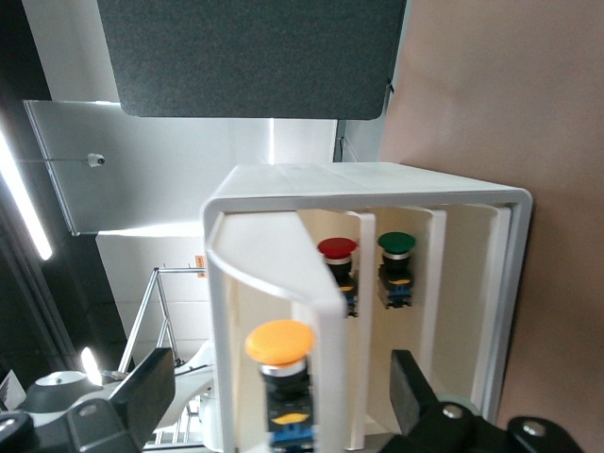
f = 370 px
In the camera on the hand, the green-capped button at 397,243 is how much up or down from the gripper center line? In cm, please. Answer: 3.0 up
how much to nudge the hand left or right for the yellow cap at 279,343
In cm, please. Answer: 0.4 left
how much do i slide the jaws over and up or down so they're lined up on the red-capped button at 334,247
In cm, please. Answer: 3.9 right / 2.9 up
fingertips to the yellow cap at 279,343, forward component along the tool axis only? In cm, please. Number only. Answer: 4.0
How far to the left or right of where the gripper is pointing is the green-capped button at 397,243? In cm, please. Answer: 10.6 right
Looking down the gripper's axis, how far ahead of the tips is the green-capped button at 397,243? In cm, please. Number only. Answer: 21.9
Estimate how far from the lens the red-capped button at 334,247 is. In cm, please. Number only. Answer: 35.6
